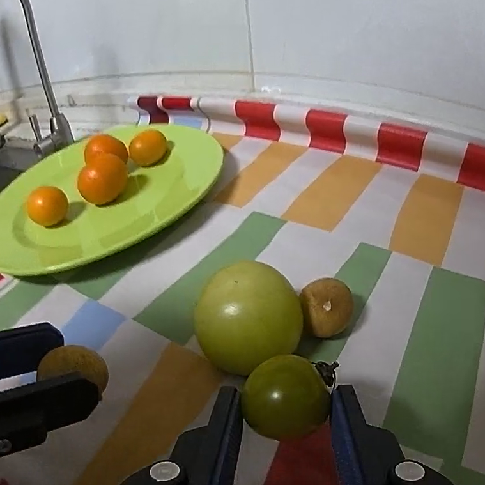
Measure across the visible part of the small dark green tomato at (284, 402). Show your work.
Physical span: about 2.7 cm
Opposite edges: (278, 440), (294, 355)
Span in pixels = sqrt((294 - 278)^2 + (440 - 355)^2) = 86 px
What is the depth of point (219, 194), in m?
0.289
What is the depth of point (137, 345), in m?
0.191
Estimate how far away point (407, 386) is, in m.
0.169
